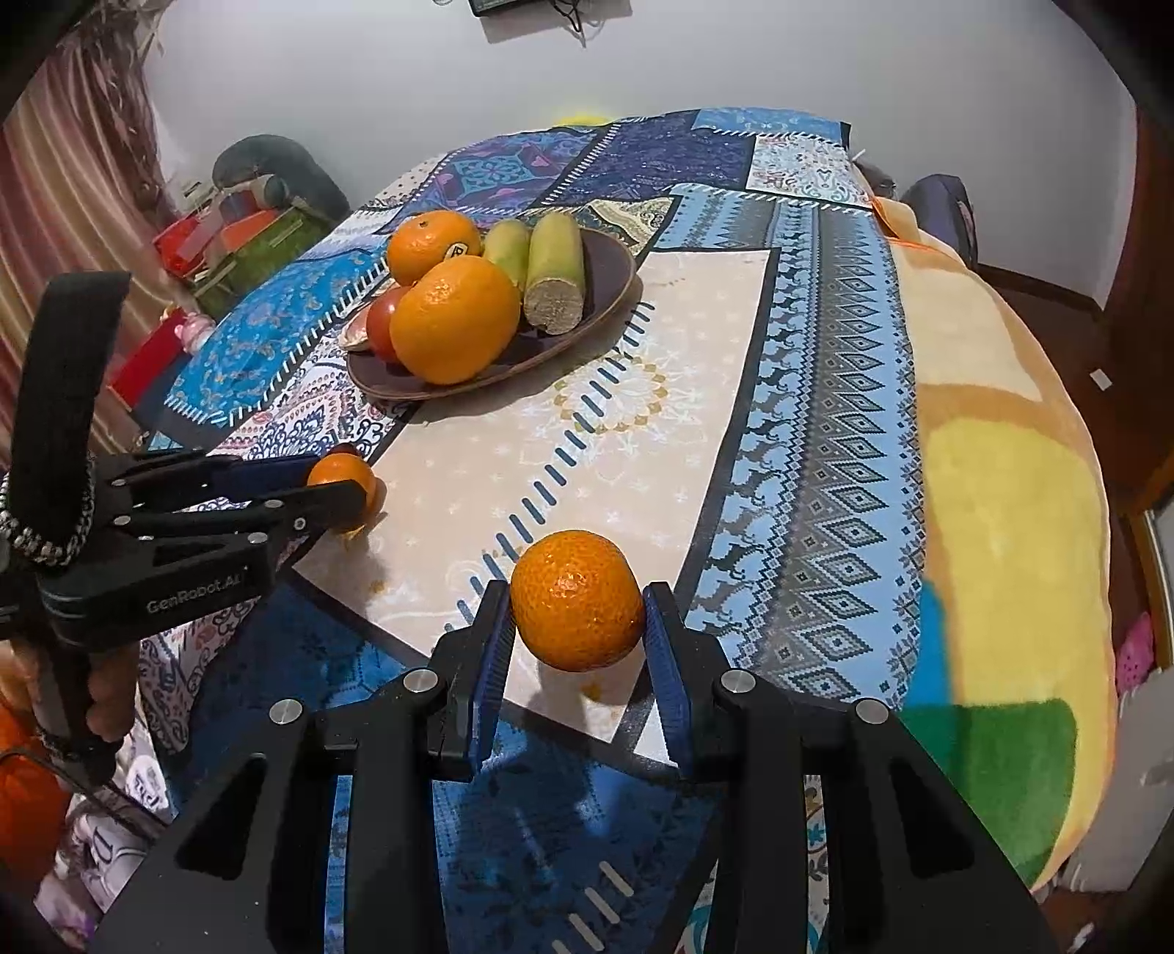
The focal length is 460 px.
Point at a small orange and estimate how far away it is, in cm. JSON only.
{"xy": [577, 601], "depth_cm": 10.2}
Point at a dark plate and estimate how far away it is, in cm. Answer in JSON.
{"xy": [609, 263], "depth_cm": 25.3}
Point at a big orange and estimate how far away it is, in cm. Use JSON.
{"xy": [458, 316], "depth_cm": 18.1}
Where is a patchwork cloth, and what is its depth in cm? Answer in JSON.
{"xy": [731, 432], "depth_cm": 18.1}
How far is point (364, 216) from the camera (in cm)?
48.5
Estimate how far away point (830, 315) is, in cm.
20.5
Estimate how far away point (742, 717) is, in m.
0.069
